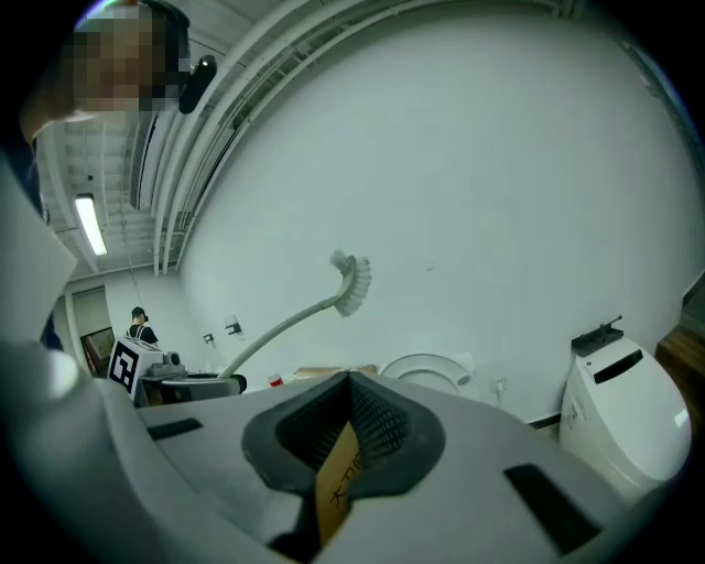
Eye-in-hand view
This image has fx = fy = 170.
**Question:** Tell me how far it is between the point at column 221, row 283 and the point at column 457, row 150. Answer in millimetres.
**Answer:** 1970 millimetres

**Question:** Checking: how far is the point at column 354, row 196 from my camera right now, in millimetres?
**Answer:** 690 millimetres

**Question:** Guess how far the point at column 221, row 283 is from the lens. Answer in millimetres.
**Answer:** 1375 millimetres

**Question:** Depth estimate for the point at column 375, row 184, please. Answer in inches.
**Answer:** 25.2 inches

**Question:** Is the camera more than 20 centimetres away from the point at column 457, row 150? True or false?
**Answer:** true

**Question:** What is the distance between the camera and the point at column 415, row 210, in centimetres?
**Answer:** 59.4 centimetres

